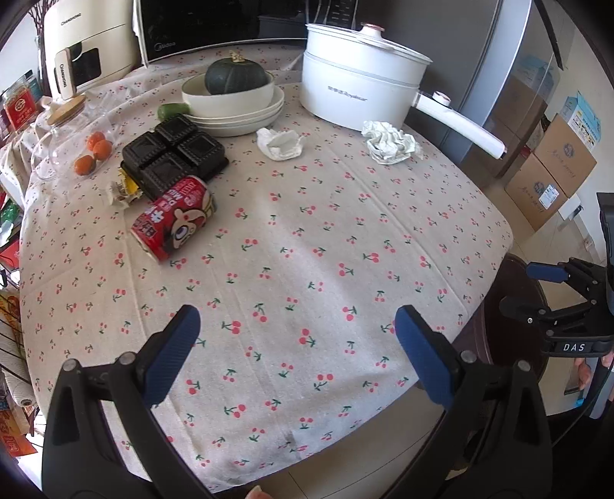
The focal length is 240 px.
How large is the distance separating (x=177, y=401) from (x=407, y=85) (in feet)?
1.648

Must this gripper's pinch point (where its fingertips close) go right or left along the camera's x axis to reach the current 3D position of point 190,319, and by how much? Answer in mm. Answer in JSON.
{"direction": "left", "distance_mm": 48}

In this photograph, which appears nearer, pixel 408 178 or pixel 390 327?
pixel 390 327

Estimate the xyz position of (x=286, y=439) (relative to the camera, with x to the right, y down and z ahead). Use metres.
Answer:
(-0.008, 0.156, 0.137)

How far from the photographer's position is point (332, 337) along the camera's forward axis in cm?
19.2

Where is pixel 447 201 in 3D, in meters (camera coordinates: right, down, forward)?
(0.233, -0.063, 0.308)

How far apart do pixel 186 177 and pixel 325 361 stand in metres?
0.220

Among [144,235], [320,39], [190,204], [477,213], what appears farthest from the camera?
[477,213]

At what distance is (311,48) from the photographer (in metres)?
0.297

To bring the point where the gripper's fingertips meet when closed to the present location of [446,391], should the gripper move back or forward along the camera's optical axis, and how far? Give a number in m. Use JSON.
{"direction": "back", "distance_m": 0.075}

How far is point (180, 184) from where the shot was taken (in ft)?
0.688

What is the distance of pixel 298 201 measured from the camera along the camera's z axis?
26.8cm

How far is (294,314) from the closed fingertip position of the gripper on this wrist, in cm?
7.9

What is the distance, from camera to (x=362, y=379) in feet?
0.552

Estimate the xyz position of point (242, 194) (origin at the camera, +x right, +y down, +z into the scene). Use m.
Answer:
(-0.065, -0.057, 0.273)

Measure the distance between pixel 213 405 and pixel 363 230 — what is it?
22.9cm

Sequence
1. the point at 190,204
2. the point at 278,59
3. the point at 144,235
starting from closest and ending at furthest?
the point at 144,235
the point at 190,204
the point at 278,59

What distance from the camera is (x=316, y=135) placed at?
35.3 centimetres

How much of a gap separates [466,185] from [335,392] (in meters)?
0.405

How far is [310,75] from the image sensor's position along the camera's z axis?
331mm

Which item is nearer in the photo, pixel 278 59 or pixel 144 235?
pixel 144 235

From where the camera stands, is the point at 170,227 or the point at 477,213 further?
the point at 477,213

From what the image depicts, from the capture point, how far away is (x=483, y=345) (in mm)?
215

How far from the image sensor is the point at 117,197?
217mm

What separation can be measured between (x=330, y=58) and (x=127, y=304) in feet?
1.377

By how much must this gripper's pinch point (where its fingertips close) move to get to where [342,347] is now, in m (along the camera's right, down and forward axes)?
(0.040, 0.056, 0.055)
